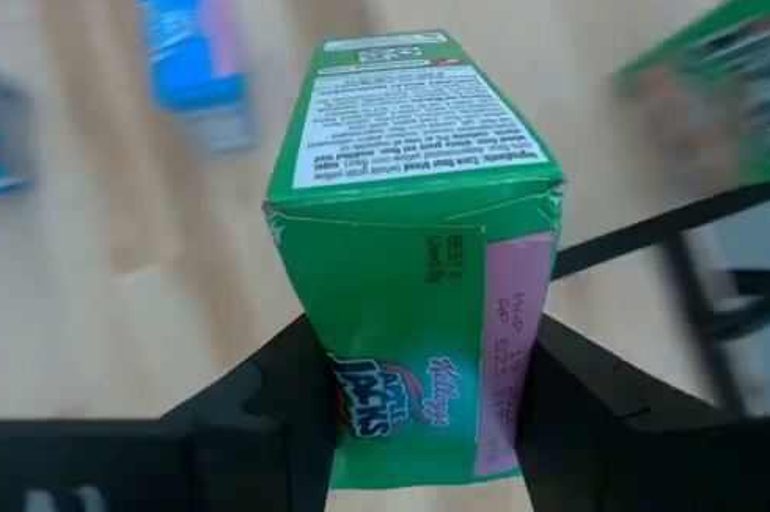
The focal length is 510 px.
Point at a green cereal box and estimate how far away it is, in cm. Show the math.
Pixel: (412, 208)
Opposite edges: (285, 266), (553, 251)
Size in the image = sqrt((553 - 285)^2 + (266 - 251)^2) = 268 px
Real size: about 3.9 cm
Depth = focal length * real size / size in the image = 510 * 3.9 / 268 = 7.4 cm
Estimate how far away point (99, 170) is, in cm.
37.1
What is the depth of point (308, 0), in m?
0.398
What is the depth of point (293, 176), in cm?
7.4
